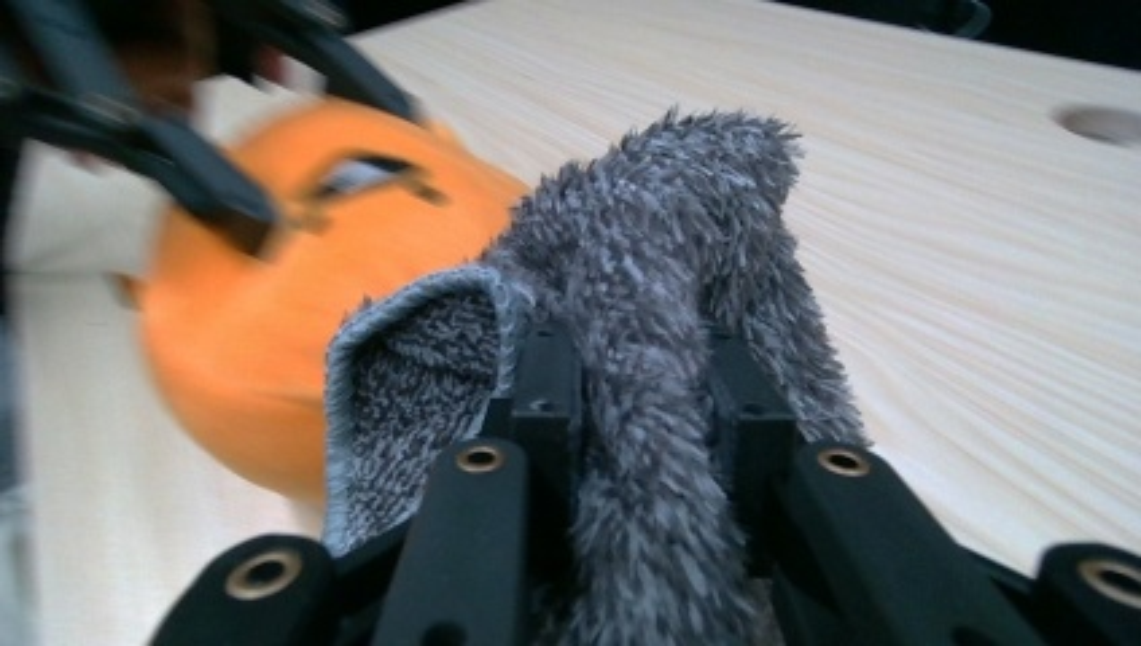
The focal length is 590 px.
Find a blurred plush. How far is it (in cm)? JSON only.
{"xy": [230, 335], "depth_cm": 13.3}
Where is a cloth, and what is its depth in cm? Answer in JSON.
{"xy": [674, 254], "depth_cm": 9.3}
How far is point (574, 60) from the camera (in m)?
0.474
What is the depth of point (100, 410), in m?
0.232
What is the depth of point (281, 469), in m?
0.126
